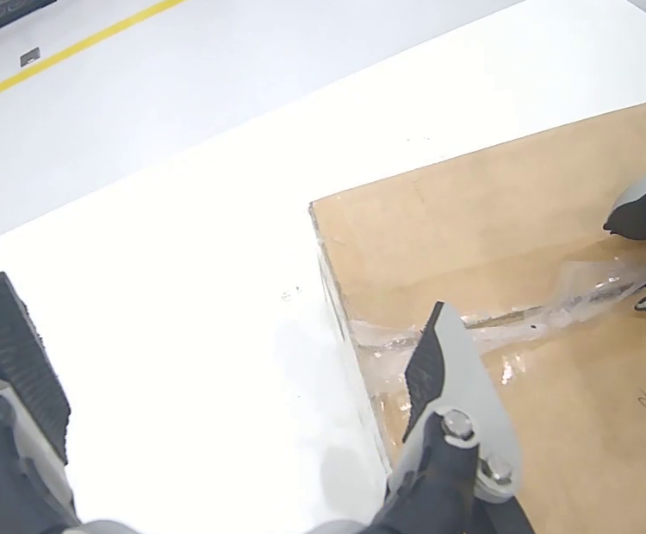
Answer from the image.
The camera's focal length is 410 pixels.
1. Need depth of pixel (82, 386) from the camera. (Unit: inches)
about 16.4 in
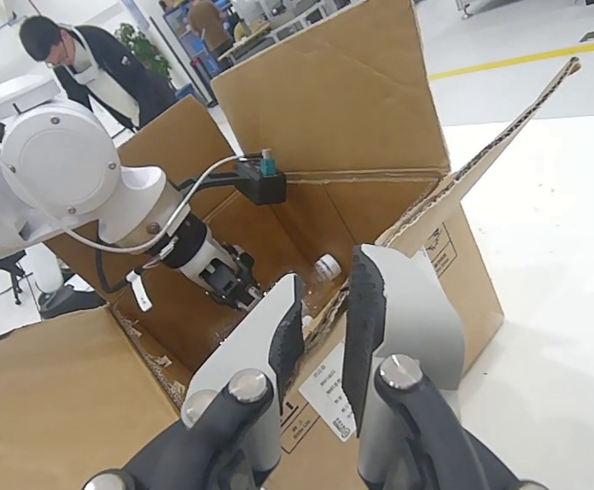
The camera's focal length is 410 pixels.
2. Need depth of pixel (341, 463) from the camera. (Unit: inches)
about 9.9 in
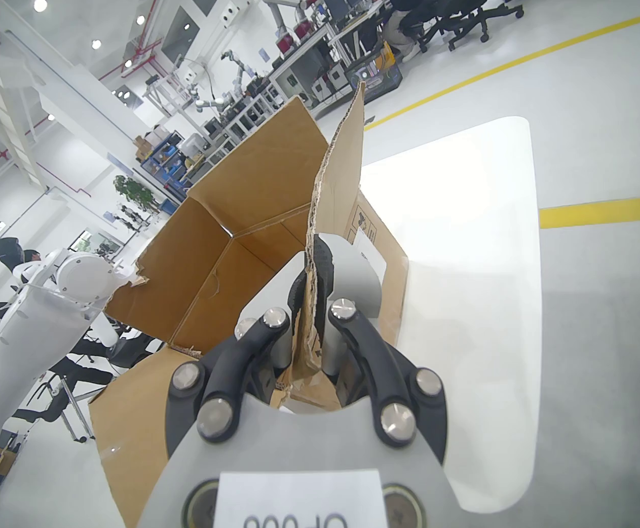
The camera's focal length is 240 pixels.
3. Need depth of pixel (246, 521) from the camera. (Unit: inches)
about 1.7 in
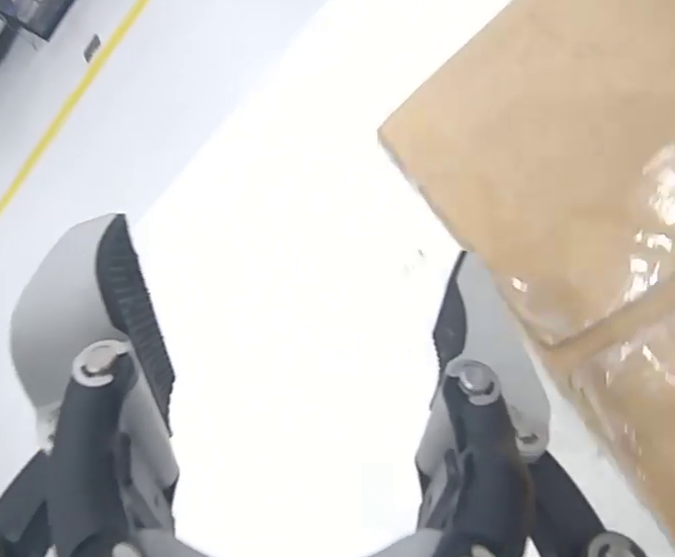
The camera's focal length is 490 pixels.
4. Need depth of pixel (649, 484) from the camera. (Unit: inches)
about 5.5 in
